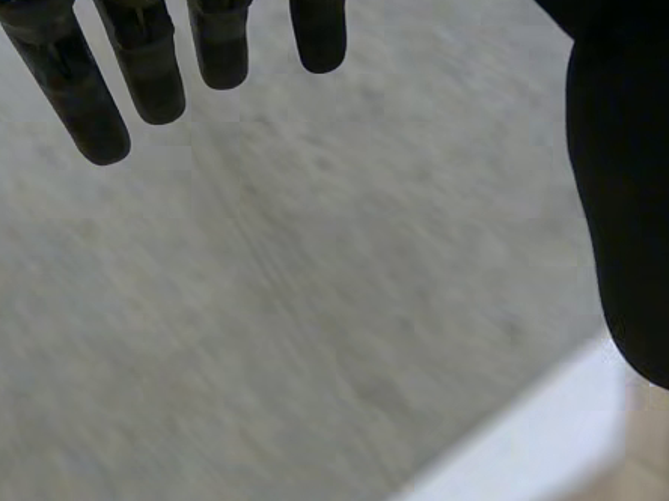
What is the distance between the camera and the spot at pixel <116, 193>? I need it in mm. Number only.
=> 591
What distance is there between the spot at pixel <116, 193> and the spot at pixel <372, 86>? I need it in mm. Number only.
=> 312
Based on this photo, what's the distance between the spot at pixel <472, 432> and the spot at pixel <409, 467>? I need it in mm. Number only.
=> 87
